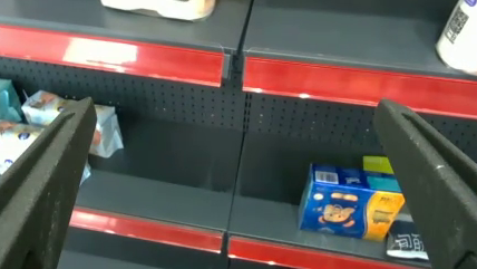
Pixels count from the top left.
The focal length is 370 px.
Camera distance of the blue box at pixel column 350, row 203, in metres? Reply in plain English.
The blue box at pixel column 350, row 203 lies at roughly 0.618 metres from the camera.
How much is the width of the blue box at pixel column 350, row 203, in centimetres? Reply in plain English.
The width of the blue box at pixel column 350, row 203 is 16.2 centimetres.
